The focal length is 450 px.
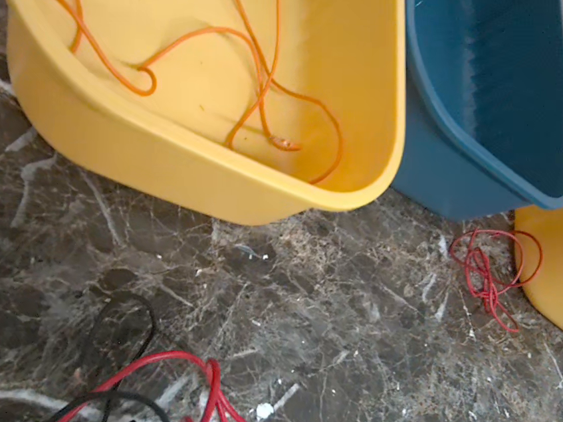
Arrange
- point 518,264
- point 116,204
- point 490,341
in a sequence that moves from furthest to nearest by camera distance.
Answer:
point 518,264 → point 490,341 → point 116,204

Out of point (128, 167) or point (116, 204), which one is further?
point (116, 204)

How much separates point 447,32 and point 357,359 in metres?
0.271

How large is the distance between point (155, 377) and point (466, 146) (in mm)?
180

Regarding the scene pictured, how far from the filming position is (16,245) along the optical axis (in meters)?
0.153

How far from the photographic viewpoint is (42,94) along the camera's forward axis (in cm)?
14.1

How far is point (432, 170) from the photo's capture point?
0.271 meters

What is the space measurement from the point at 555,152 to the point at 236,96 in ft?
0.707

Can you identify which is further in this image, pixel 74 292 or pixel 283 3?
pixel 283 3

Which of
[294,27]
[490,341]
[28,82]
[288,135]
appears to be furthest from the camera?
[490,341]

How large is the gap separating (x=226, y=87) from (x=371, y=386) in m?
0.169

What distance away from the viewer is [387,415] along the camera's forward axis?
0.823 feet

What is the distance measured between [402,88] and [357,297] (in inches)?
4.19

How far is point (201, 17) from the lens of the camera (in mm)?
238

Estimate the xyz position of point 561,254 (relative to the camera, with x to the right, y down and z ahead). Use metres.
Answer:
(0.191, 0.032, 0.347)

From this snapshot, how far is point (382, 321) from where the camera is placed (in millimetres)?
269

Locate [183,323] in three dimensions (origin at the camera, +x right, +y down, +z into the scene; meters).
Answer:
(-0.043, 0.046, 0.188)

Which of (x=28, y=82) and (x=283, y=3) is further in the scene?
(x=283, y=3)

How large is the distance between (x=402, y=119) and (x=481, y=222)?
0.628 feet

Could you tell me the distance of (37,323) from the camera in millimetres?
150

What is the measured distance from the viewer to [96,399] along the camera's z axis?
0.155 meters

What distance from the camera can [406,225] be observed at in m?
0.308

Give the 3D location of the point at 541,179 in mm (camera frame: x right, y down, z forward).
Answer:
(162, -15, 321)
